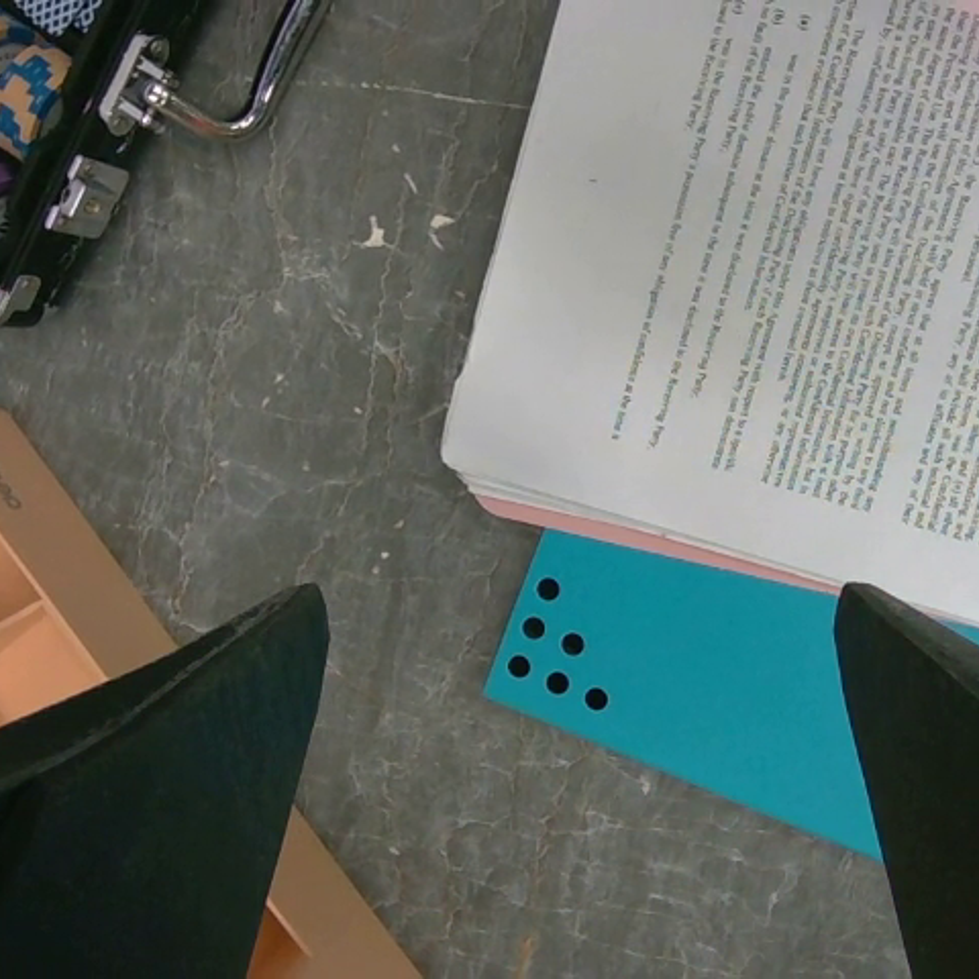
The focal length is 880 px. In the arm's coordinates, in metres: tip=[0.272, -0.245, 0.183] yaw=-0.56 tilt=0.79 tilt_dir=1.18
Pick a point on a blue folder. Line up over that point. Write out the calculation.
Blue folder: at (663, 653)
Spot straight below the gripper: (661, 497)
Offset right in the image ≈ 0.000 m
Offset up in the image ≈ -0.055 m
Image right, in the arm's axes = (cos(yaw), sin(yaw)) = (cos(-0.56), sin(-0.56)) = (0.847, -0.531)
Image up, in the arm's axes = (-sin(yaw), cos(yaw)) = (0.531, 0.847)
Move = offset right × image right + offset up × image up = 0.000 × (0.847, -0.531) + (-0.055) × (0.531, 0.847) = (-0.029, -0.047) m
Goal = tip + move = (0.272, -0.245) + (-0.029, -0.047) = (0.243, -0.292) m
Distance to move = √((-0.029)² + (-0.047)²) = 0.055 m
Lined up already (within 0.02 m)? 0.055 ≥ 0.02, so no
